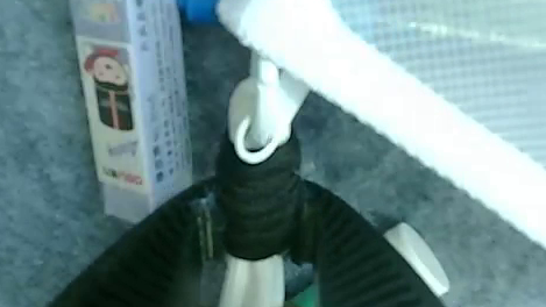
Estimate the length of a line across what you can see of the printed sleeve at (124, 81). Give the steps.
True size ≈ 2.1 cm
Endpoints: (83, 86), (184, 76)
Size in the image = sqrt((184 - 83)^2 + (86 - 76)^2) = 101 px
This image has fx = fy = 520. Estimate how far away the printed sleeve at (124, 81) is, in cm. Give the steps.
Distance from the camera = focal length * true size / size in the image = 520 * 2.1 / 101 = 10.8 cm
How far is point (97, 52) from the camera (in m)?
0.11
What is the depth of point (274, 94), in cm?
10.0
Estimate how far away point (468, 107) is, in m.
0.12
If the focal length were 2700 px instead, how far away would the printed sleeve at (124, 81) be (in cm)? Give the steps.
Distance from the camera = focal length * true size / size in the image = 2700 * 2.1 / 101 = 56.1 cm
